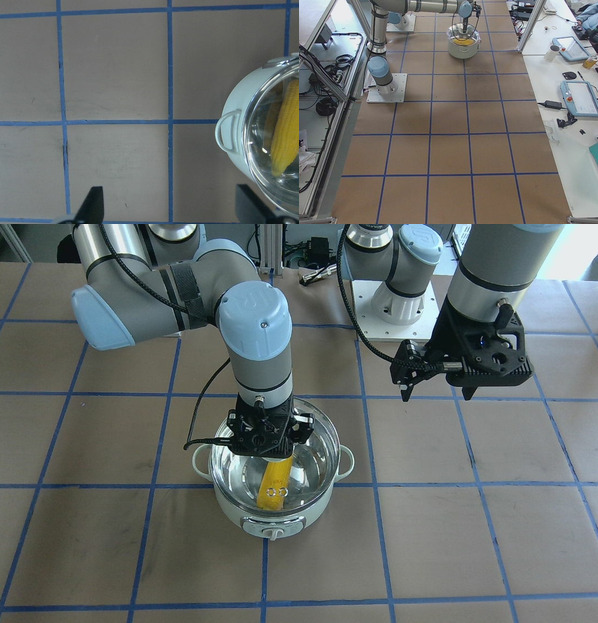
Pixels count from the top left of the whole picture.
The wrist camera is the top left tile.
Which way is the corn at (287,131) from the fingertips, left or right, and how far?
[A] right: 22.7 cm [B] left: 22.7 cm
A
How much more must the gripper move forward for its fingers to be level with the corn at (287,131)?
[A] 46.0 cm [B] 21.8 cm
B
